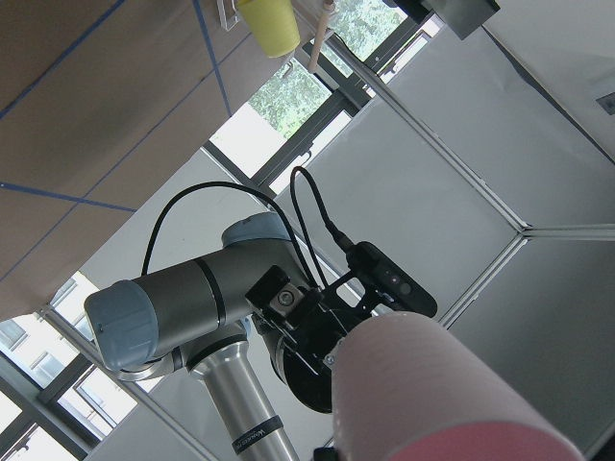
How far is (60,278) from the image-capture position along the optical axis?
1.213m

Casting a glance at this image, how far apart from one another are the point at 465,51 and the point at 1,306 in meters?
2.723

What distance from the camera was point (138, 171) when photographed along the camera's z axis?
106.7 centimetres

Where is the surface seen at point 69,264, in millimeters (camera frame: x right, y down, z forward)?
(-637, 84, 1192)

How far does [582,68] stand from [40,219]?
8.977ft

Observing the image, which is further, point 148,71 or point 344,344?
point 148,71

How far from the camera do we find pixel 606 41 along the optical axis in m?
2.199

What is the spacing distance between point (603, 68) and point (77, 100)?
2.635 meters

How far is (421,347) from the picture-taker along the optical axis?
15.9 centimetres

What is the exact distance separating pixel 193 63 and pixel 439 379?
840 mm

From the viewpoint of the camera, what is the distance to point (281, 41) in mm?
634

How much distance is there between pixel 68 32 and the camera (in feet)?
1.673

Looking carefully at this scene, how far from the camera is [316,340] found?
0.301 m

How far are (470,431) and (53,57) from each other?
1.927 ft

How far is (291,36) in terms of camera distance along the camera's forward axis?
63.6cm

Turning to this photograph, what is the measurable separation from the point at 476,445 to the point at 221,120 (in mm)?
1259

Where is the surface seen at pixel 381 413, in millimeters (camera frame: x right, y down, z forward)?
(23, 57, 140)

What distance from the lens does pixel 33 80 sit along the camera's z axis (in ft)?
1.723

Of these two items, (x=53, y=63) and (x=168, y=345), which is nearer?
(x=168, y=345)

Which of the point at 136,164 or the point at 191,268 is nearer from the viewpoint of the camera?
the point at 191,268

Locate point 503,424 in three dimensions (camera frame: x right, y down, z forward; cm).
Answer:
(5.4, 5.3, 12.3)

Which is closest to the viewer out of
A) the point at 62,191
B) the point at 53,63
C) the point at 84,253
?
the point at 53,63

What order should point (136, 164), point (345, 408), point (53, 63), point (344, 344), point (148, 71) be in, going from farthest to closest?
point (136, 164) > point (148, 71) > point (53, 63) > point (344, 344) > point (345, 408)
